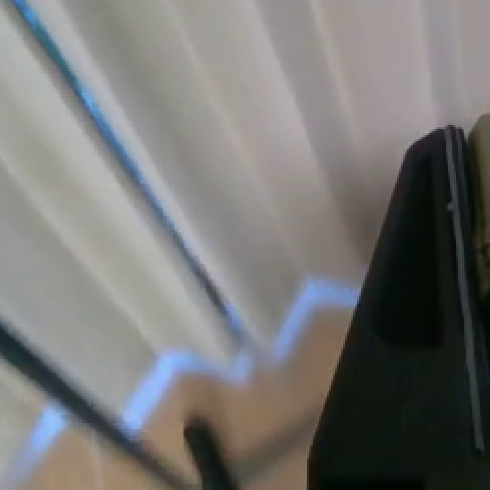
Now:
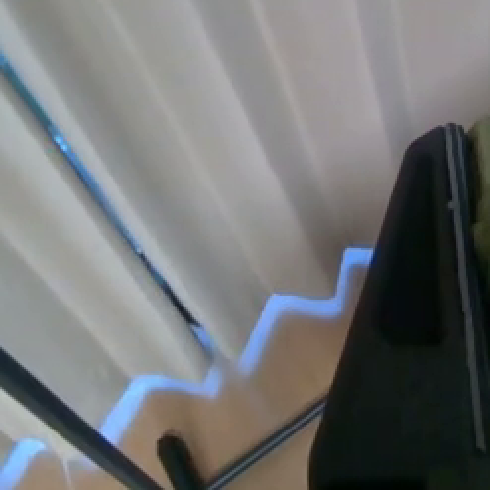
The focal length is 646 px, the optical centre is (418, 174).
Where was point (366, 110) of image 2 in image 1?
[414, 95]
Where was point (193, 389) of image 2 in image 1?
[221, 371]
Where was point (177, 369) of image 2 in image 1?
[206, 351]
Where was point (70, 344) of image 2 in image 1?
[100, 320]
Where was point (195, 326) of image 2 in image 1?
[225, 309]
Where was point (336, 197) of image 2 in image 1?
[377, 183]
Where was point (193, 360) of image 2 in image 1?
[222, 342]
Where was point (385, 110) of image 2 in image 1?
[435, 96]
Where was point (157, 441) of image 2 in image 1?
[184, 420]
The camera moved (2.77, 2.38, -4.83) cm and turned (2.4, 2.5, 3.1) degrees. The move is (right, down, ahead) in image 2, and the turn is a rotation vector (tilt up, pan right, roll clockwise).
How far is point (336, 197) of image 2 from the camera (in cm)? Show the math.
Match in image 1: (377, 183)
Lens distortion: small
Without the rotation = (377, 183) rotated by (-2.4, -2.5, -3.1) degrees = (350, 213)
Disparity in y = 213 - 197 = 16 px
Pixels from centre = 213 - 174 = 39 px
Depth = (focal length * move down - pixels from centre * move ahead) / disparity = (646 * 2.38 - 39 * (-4.83)) / 16 = (1537.48 - (-188.37)) / 16 = 1725.85 / 16 = 107.9 cm
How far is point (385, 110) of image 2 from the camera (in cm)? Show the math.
Match in image 1: (435, 96)
Lens distortion: small
Without the rotation = (435, 96) rotated by (-2.4, -2.5, -3.1) degrees = (403, 123)
Disparity in x = 403 - 385 = 18 px
Pixels from centre = 403 - 418 = -15 px
Depth = (focal length * move right - pixels from centre * move ahead) / disparity = (646 * 2.77 - (-15) * (-4.83)) / 18 = (1789.42 - 72.45) / 18 = 1716.97 / 18 = 95.4 cm
